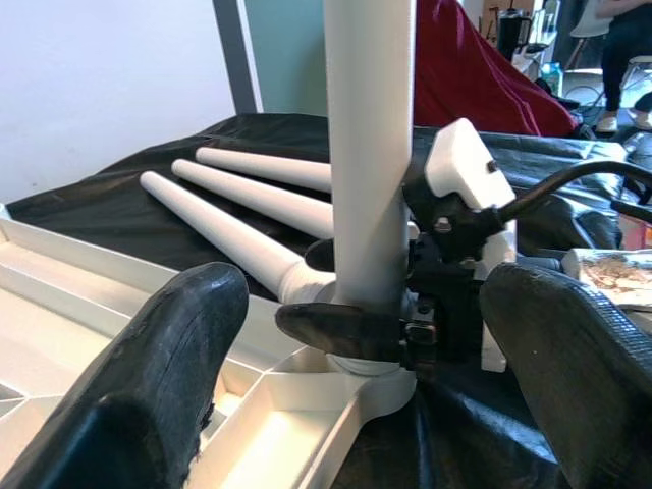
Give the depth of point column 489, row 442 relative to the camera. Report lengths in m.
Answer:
0.214
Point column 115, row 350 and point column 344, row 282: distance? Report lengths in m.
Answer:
0.156
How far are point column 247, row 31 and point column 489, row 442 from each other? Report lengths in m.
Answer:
0.933
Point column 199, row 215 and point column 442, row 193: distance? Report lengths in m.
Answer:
0.320
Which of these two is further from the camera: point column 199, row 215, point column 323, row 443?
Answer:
point column 199, row 215
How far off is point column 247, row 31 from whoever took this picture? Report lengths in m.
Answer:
0.900
